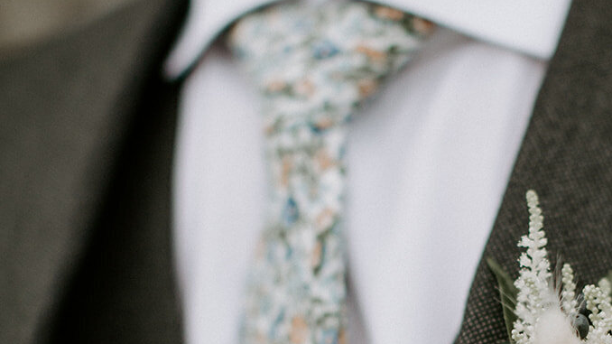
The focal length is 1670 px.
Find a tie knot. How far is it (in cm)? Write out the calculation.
Position in the image: (324, 53)
Endpoints: (238, 61), (433, 30)
Span in pixels = √((433 − 238)² + (61 − 30)²) = 197 px
True span ≈ 5.9 cm
Distance = focal length × true span / span in pixels = 1670 × 5.9 / 197 = 50.0 cm
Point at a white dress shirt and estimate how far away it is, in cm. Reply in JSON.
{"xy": [414, 119], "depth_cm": 50.0}
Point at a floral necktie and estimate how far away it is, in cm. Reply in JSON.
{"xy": [301, 292], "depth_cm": 48.7}
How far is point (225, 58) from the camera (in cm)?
54.5
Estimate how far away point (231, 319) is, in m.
0.513
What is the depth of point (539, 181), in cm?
44.4
